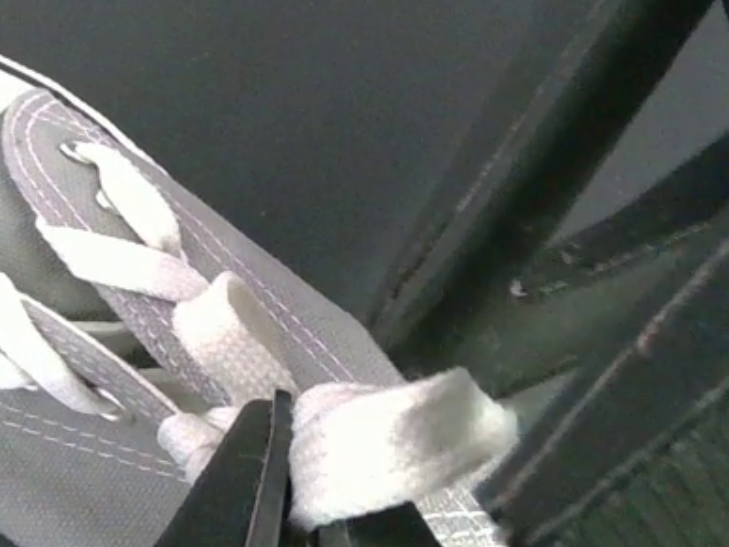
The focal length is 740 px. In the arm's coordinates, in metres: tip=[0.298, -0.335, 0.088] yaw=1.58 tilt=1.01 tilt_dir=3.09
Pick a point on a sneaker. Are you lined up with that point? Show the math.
Sneaker: pixel (17, 335)
Where the gripper would land, going straight down: (265, 526)
Gap right in the image ≈ -0.047 m
Gap up in the image ≈ 0.023 m
Image right, in the arm's axes = (cos(yaw), sin(yaw)) = (cos(1.58), sin(1.58)) = (-0.009, 1.000)
Image up, in the arm's axes = (-sin(yaw), cos(yaw)) = (-1.000, -0.009)
Move = gap right × image right + gap up × image up = -0.047 × (-0.009, 1.000) + 0.023 × (-1.000, -0.009) = (-0.023, -0.047) m
Goal = tip + move = (0.298, -0.335) + (-0.023, -0.047) = (0.275, -0.382) m
Distance to move = √((-0.023)² + (-0.047)²) = 0.052 m
Lined up (within 0.02 m)? 0.052 ≥ 0.02, so no
